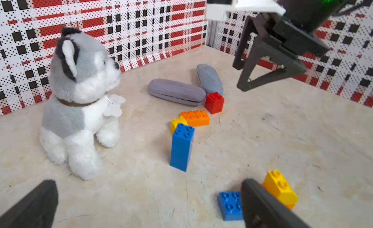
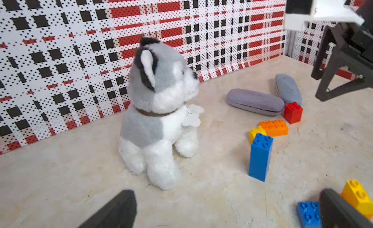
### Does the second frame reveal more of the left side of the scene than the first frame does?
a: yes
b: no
a: yes

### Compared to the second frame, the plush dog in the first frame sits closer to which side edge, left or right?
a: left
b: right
a: left

